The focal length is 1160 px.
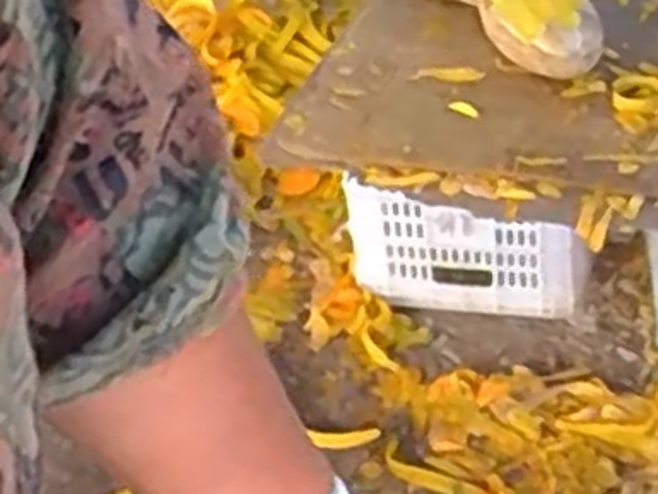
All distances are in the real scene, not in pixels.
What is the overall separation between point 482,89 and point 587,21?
18.5 cm

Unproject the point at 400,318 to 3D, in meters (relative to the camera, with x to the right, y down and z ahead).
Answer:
(0.106, 0.104, 1.703)

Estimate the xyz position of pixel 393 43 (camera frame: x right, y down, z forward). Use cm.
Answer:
(9.8, -30.5, 174.2)

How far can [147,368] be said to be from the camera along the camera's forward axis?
39.6cm

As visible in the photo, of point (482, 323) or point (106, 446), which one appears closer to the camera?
point (106, 446)

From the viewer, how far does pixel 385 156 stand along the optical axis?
151.2 centimetres

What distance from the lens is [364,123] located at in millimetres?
1581

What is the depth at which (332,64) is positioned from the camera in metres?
1.69

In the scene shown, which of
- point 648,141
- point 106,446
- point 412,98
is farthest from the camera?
point 412,98

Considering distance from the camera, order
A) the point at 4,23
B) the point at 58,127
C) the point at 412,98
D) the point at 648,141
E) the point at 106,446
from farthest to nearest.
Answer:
the point at 412,98 → the point at 648,141 → the point at 106,446 → the point at 58,127 → the point at 4,23

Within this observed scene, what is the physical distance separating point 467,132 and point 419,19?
359 mm

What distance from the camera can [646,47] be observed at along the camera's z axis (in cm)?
166.9

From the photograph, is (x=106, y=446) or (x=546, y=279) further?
(x=546, y=279)

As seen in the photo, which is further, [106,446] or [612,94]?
[612,94]

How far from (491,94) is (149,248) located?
126.7cm

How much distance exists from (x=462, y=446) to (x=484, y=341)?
0.20 meters

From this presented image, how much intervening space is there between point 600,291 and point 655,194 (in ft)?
1.16

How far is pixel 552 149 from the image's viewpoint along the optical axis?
57.80 inches

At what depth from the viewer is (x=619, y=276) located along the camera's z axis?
171.9 cm

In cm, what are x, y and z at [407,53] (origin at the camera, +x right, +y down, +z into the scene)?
(11.6, -28.5, 171.0)

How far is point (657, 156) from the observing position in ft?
4.67

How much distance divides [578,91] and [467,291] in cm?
34.2

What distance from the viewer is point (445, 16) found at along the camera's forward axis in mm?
1824
